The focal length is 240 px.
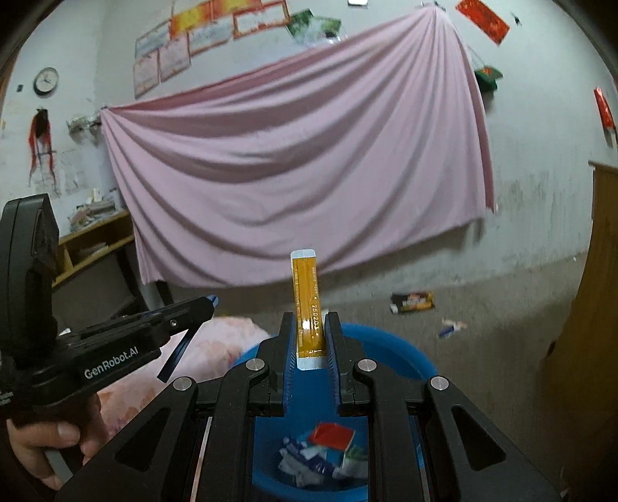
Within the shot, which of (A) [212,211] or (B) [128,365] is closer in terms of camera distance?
(B) [128,365]

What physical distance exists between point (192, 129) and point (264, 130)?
347 millimetres

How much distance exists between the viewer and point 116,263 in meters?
1.177

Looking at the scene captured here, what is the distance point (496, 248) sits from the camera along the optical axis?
1001mm

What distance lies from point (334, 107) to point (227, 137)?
47.2cm

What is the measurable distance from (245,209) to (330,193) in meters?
0.368

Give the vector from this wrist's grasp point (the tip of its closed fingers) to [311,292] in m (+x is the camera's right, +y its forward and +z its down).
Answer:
(0.002, 0.003, -0.017)

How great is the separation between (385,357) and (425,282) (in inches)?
37.63

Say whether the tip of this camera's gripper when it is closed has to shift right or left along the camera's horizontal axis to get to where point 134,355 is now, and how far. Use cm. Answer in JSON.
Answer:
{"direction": "left", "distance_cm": 7.6}

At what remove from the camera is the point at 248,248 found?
1013 millimetres

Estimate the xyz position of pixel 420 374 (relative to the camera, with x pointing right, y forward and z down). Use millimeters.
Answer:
(144, 250, 148)

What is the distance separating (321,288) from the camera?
3.877 ft

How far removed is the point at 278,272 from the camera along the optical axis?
1.040m

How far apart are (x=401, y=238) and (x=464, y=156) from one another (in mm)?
476

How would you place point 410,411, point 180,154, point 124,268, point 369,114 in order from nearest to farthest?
point 410,411
point 369,114
point 180,154
point 124,268

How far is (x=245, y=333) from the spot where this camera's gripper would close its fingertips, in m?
0.256

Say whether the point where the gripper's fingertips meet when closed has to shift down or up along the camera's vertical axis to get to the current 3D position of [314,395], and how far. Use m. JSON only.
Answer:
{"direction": "down", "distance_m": 0.209}

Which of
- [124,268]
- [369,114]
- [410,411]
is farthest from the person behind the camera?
[124,268]

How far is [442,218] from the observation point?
0.911 meters

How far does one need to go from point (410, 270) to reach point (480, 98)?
93.2 centimetres

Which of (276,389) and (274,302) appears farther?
(274,302)

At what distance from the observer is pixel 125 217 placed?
0.968 m

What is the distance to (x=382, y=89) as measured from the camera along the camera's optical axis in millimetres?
770

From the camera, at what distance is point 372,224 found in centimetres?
94.8

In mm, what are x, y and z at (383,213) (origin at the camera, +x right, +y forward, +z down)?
(318, 931, -180)

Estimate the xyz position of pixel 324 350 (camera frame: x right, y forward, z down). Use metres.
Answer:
(0.009, 0.110, 0.045)

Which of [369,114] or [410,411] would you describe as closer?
[410,411]
